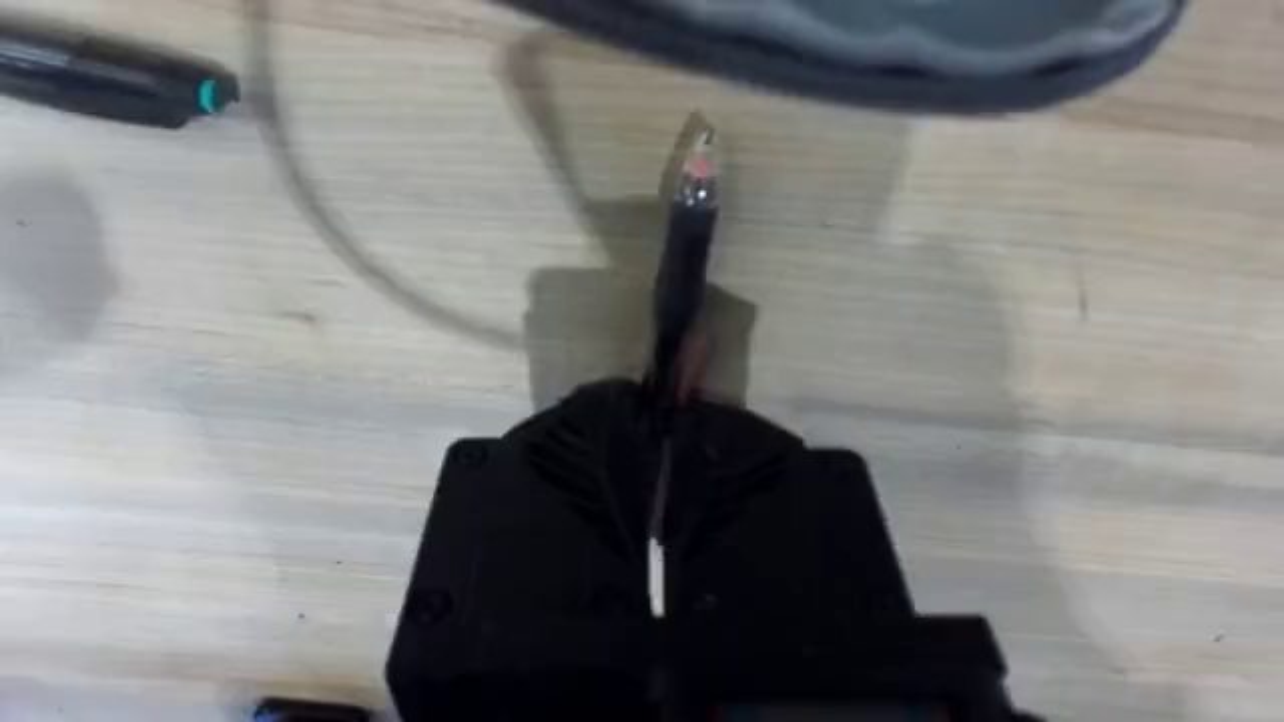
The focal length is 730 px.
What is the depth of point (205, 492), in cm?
23.5
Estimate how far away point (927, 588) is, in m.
0.255
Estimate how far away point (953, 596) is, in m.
0.258
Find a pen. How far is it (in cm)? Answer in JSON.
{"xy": [73, 71], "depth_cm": 15.0}
